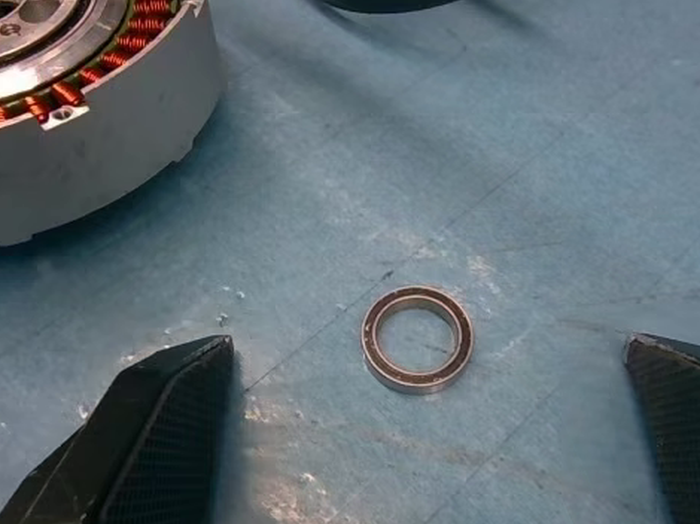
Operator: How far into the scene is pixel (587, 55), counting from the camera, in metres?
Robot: 0.154m
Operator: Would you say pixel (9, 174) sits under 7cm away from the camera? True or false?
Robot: false
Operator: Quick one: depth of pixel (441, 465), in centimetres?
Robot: 9.8cm
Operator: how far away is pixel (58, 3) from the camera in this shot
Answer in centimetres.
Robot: 12.1cm
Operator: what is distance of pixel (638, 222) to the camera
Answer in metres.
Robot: 0.124m
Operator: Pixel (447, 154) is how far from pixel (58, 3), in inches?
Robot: 3.4in
